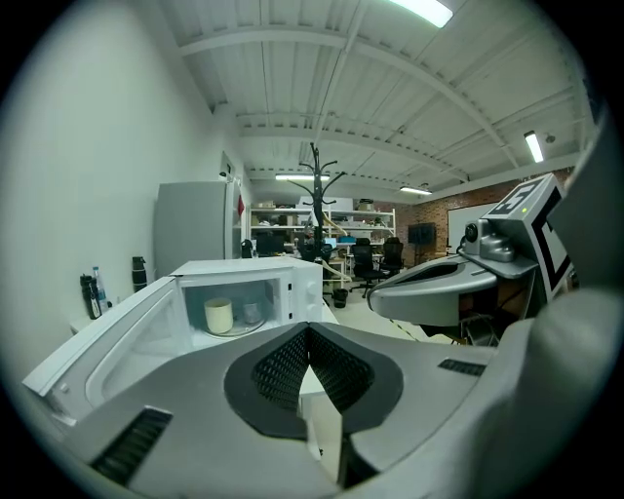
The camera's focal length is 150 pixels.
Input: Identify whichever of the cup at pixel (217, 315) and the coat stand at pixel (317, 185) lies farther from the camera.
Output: the coat stand
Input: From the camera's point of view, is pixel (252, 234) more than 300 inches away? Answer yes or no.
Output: no
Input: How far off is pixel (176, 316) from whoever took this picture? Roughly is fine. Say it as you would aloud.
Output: ten inches
